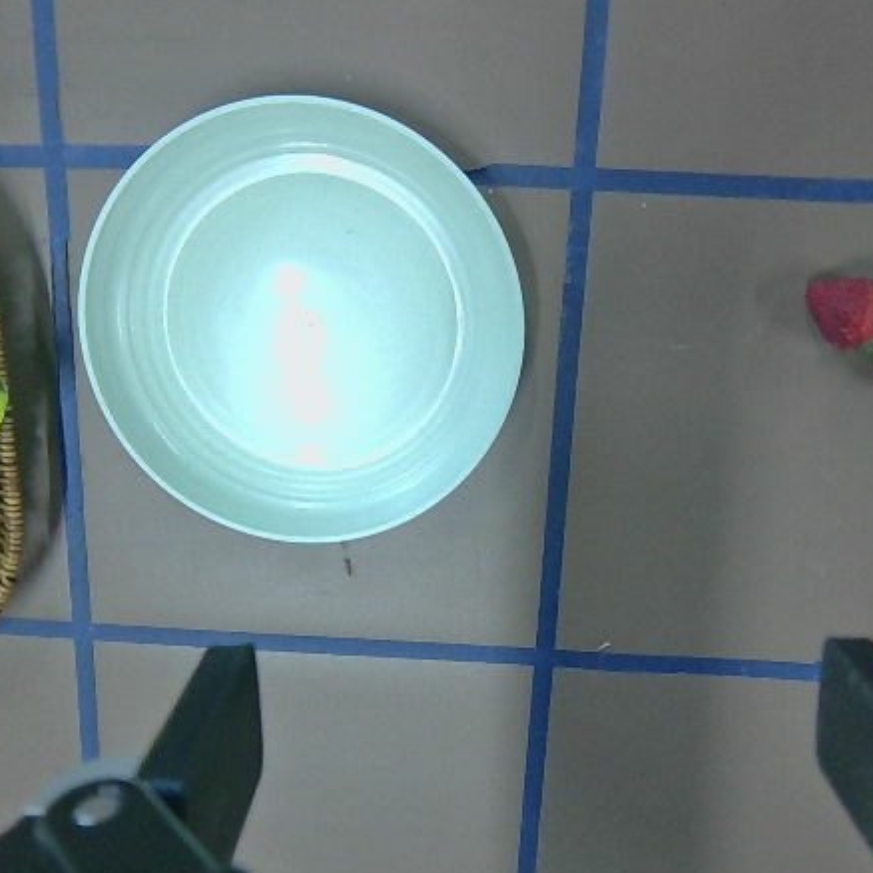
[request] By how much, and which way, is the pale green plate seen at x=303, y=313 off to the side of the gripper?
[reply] 0.094 meters to the left
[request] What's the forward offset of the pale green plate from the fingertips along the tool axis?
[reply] ~0.280 meters
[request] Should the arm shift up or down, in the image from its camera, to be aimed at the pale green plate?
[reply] up
